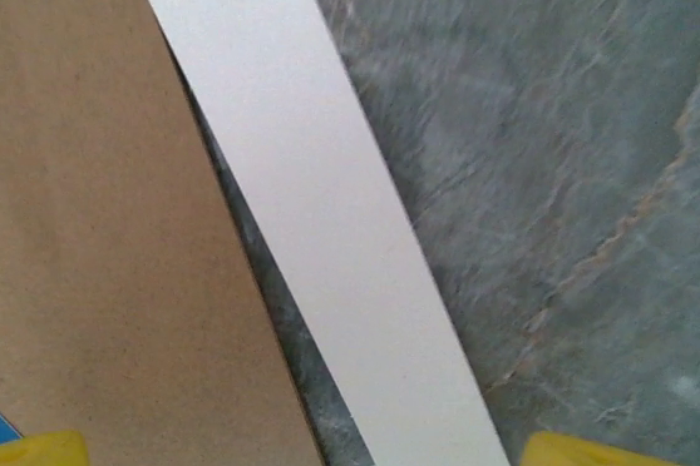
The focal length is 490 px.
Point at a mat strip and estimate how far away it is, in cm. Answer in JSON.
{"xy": [336, 263], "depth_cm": 9.3}
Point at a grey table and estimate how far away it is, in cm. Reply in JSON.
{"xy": [575, 163], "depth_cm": 8.6}
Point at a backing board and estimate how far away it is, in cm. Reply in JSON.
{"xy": [62, 226], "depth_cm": 9.3}
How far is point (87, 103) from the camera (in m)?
0.087
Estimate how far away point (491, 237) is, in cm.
9.0
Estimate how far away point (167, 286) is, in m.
0.095
